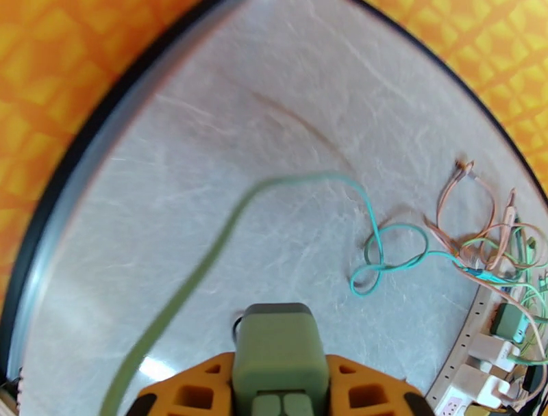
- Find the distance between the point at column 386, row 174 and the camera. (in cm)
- Maybe 26.5 centimeters.
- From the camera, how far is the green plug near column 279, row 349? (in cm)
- Somewhere near 7.2 centimeters.
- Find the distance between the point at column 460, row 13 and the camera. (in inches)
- That's 8.6 inches.
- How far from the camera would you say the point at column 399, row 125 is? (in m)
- The camera is 0.274 meters from the point at column 399, row 125.
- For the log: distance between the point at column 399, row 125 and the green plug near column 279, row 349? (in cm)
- They're about 27.5 centimeters apart.
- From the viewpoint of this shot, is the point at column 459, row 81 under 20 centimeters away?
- No
